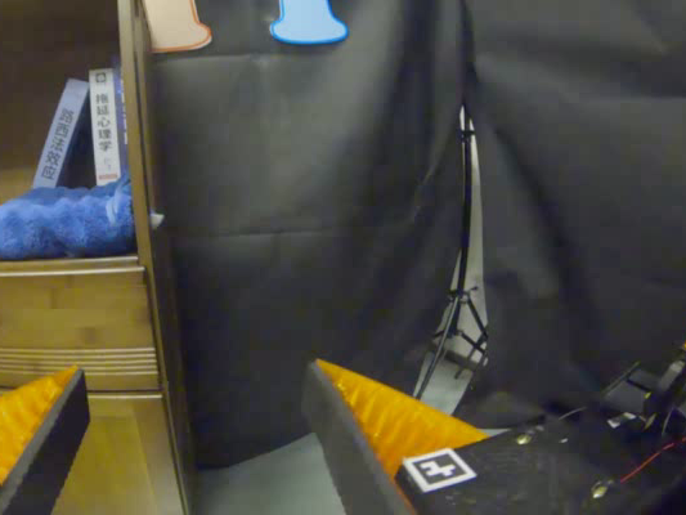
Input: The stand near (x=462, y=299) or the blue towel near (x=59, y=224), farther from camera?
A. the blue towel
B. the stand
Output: B.
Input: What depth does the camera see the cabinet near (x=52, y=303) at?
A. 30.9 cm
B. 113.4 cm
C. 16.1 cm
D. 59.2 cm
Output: A.
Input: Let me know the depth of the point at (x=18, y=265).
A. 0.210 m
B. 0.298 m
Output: B.
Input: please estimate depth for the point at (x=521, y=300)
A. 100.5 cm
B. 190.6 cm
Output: A.
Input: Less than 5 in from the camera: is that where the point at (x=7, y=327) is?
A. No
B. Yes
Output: A.
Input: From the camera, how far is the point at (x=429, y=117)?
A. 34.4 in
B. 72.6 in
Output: A.
